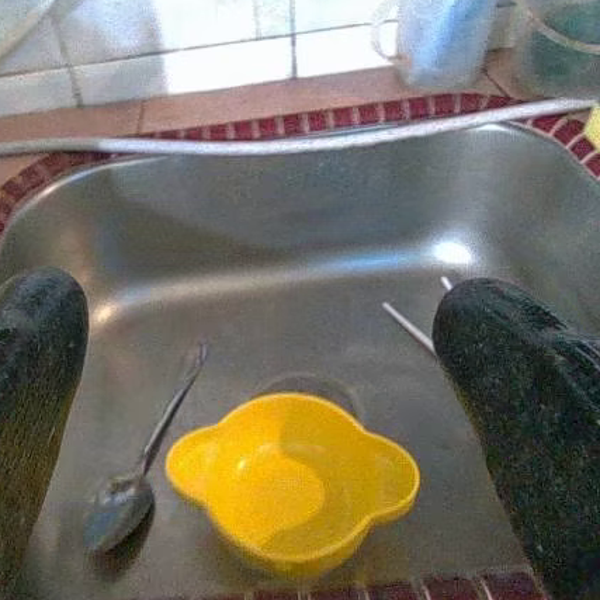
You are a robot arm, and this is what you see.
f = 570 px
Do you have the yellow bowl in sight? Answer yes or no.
yes
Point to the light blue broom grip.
I can't see the light blue broom grip here.
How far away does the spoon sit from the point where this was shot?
0.405 meters
